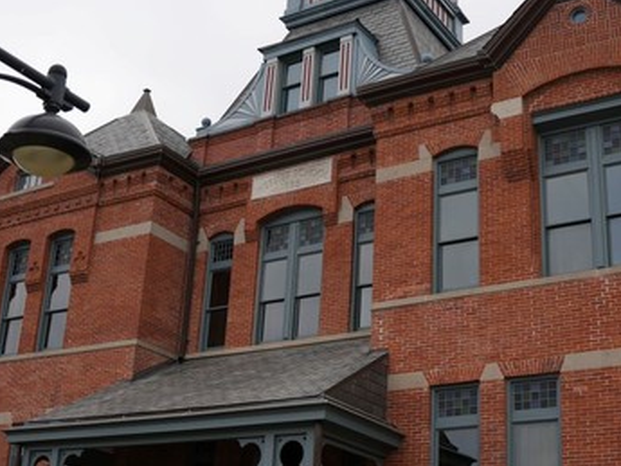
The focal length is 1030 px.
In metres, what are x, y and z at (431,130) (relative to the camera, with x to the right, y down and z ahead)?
(2.26, -1.91, 19.16)

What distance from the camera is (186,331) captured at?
22761mm

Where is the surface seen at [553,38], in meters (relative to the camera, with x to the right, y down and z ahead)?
(4.26, -3.41, 17.93)

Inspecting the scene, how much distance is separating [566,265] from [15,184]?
584 inches

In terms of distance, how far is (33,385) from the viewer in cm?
2310

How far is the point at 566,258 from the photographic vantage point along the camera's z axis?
1689 centimetres

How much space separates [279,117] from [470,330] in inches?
335

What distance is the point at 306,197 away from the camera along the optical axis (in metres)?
21.8

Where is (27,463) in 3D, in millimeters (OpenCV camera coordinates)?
(-5292, 4328, 19405)

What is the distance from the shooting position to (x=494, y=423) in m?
16.3

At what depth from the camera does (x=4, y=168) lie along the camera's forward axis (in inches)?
1040

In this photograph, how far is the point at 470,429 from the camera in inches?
655

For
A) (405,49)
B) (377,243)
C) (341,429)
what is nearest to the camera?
(341,429)

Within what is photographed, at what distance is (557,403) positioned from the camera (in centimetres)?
1591

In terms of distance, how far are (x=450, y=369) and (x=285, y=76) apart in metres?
10.5

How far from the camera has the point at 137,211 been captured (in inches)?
911

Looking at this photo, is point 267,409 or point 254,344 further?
point 254,344

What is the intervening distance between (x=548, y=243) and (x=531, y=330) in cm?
159

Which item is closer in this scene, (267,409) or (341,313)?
(267,409)

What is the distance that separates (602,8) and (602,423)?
716 centimetres

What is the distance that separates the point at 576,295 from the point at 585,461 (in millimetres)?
2652

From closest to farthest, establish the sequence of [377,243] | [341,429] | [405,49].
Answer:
[341,429]
[377,243]
[405,49]
